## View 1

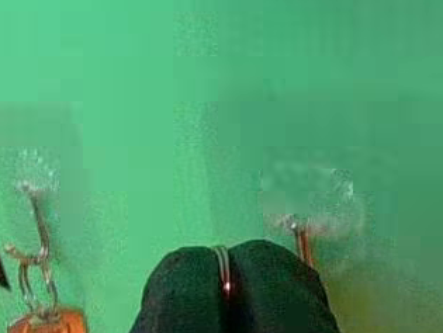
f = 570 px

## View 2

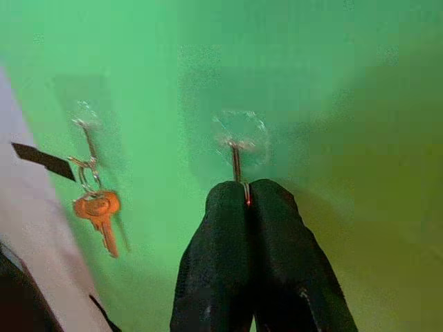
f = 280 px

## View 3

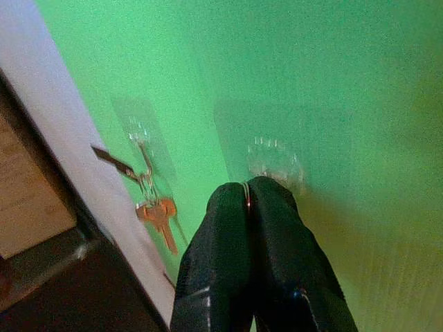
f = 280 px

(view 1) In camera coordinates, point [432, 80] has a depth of 0.095 metres.
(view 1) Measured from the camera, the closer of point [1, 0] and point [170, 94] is point [170, 94].
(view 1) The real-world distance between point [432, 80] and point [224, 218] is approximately 0.058 metres.
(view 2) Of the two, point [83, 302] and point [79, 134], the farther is point [83, 302].
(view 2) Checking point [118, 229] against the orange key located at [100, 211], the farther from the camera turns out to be point [118, 229].
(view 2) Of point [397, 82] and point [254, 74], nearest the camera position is point [397, 82].
